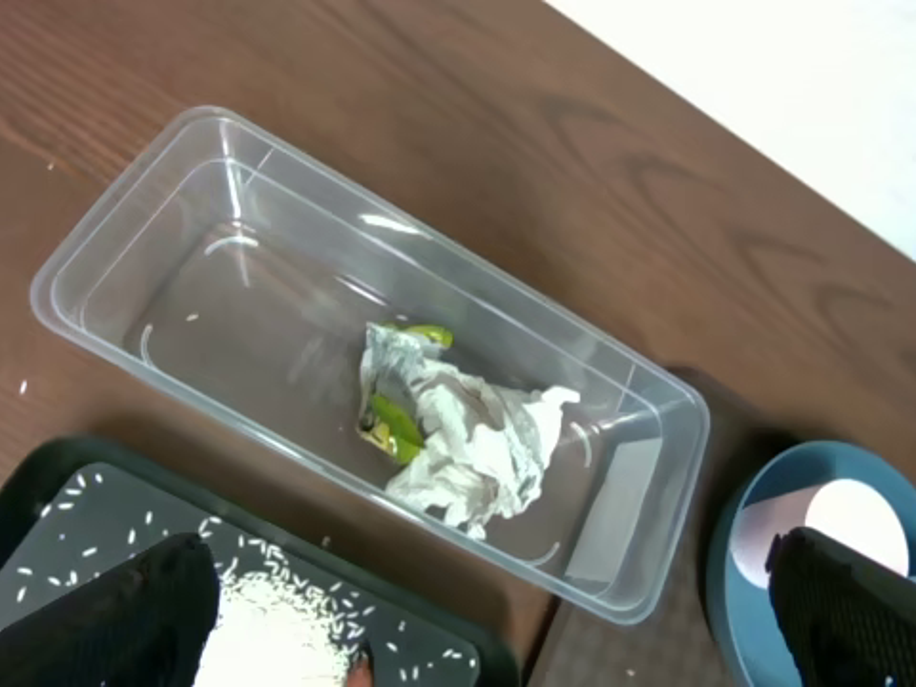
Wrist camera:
- Would moving the gripper 500 millimetres in its pointing direction leave it still before the light-blue cup? True or false?
- false
- How far to the left or right of where the gripper is pointing is the light-blue cup, in millimetres?
- 238 millimetres to the right
